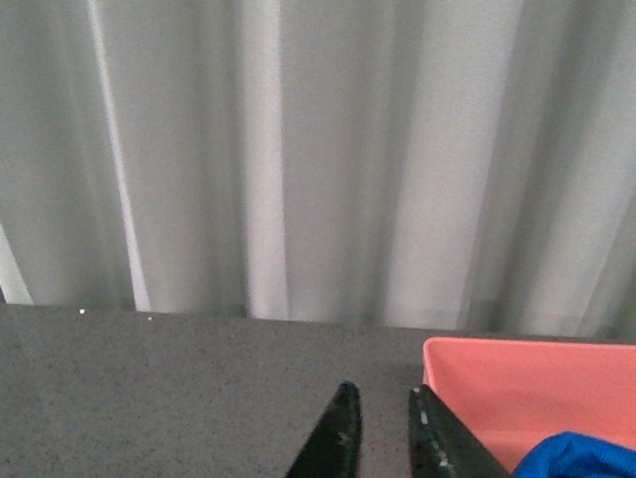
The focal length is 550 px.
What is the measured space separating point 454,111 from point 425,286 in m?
0.205

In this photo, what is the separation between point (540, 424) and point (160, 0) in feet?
1.721

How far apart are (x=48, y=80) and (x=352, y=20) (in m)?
0.311

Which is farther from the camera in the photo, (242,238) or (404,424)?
(242,238)

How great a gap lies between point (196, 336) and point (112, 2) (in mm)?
350

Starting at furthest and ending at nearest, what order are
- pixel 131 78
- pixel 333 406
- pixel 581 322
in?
pixel 581 322, pixel 131 78, pixel 333 406

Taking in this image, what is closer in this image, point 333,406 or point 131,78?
point 333,406

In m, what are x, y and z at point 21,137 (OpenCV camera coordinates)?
(-0.306, -0.104, 0.574)

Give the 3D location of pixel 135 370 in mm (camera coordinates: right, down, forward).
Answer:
(-193, 140, 575)

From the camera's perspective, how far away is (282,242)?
0.593 metres

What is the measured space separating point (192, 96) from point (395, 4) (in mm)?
214

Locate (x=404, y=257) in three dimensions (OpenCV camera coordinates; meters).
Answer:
(0.098, 0.022, 0.619)

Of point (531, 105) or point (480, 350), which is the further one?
point (531, 105)

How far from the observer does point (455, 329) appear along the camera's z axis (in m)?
0.653

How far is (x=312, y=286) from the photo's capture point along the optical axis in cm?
63.7

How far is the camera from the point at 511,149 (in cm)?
56.6

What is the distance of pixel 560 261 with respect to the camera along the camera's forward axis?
598 mm

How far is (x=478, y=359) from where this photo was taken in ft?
1.549

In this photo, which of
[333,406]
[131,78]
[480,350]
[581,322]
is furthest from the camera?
[581,322]

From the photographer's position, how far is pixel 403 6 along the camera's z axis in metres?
0.501

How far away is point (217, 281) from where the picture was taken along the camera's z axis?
68.2 cm

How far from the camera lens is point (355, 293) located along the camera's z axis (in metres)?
0.667

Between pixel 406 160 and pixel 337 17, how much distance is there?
0.153 meters
